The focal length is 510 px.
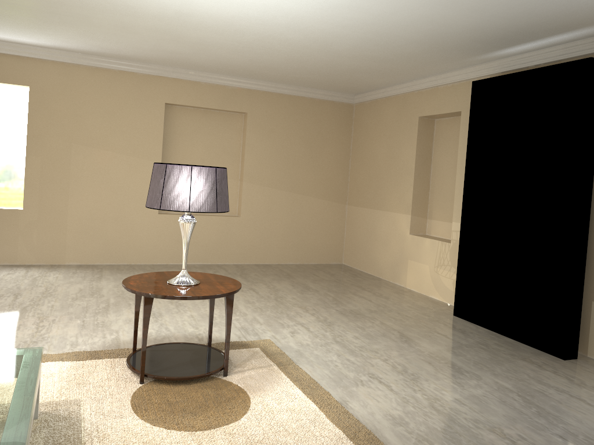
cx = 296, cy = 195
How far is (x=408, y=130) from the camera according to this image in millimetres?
5949

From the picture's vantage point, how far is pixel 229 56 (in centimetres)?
532

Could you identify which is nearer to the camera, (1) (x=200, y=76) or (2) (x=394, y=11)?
(2) (x=394, y=11)

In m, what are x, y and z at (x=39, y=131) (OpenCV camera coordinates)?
(-2.82, -0.69, 5.61)

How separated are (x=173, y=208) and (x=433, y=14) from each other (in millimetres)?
2251

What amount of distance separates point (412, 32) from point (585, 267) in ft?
7.12

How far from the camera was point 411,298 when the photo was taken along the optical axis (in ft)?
17.5

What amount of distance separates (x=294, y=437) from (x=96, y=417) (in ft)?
2.95

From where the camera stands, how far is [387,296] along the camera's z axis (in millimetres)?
5321

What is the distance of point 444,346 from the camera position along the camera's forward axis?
12.3 ft

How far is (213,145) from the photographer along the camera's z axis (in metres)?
6.54

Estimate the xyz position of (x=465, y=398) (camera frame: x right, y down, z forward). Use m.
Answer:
(0.94, 1.13, 2.86)

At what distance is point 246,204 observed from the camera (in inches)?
260

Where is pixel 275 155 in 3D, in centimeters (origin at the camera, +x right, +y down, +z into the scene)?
(-28, -52, 672)

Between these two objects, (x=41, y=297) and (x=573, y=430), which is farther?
(x=41, y=297)

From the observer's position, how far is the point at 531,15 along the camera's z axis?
3461 millimetres

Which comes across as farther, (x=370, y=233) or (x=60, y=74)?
(x=370, y=233)

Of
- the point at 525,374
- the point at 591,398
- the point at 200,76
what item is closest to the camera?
the point at 591,398

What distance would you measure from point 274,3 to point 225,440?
2772mm

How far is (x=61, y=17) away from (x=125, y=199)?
228 centimetres

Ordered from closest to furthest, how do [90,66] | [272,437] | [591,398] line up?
[272,437] < [591,398] < [90,66]

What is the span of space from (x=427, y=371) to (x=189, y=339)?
1.59 metres

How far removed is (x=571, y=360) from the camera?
12.0 feet
